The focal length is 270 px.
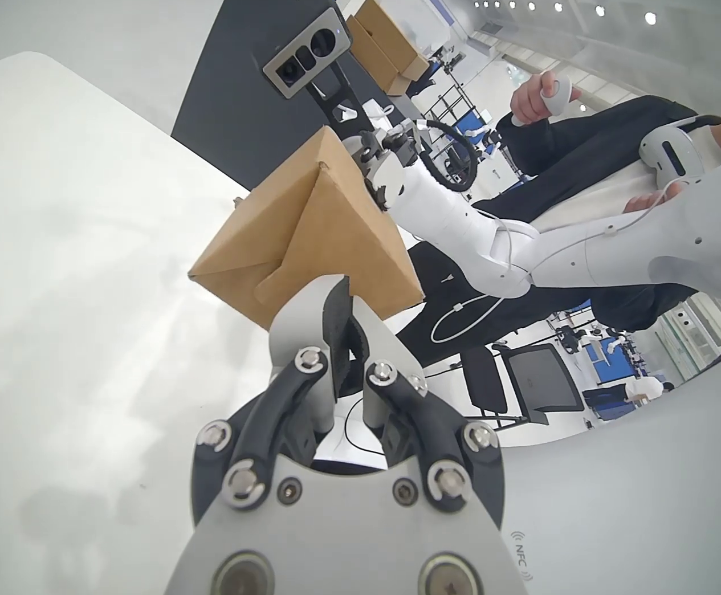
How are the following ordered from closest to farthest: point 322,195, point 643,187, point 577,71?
point 322,195 < point 643,187 < point 577,71

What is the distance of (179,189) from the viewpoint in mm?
434

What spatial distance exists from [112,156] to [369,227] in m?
0.49

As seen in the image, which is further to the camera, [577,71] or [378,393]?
[577,71]

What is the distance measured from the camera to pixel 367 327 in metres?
0.11

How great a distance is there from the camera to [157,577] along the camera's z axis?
0.23 meters

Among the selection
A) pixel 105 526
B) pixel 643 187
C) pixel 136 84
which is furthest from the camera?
pixel 136 84

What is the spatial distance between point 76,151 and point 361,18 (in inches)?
31.32

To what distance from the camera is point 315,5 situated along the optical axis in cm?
16.1

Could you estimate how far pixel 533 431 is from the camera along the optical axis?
3098 millimetres

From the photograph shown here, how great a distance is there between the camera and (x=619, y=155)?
550 mm

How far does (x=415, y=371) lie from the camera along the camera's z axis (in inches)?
3.52

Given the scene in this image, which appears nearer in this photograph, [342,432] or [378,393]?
[378,393]

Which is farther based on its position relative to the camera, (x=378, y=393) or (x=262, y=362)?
(x=262, y=362)

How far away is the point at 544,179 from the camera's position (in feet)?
2.10

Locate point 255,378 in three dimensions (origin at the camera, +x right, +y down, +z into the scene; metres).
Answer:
(-0.153, 0.118, 0.386)

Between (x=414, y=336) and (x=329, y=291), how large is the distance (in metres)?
0.78

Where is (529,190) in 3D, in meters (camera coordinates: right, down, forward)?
(0.410, -0.260, 0.662)

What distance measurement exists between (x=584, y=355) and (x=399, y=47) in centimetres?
679.2

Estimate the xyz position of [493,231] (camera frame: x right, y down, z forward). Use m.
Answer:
(0.196, -0.097, 0.403)

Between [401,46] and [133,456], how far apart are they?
3.451ft

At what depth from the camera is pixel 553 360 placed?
1.65 m

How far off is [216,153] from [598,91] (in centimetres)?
614.3
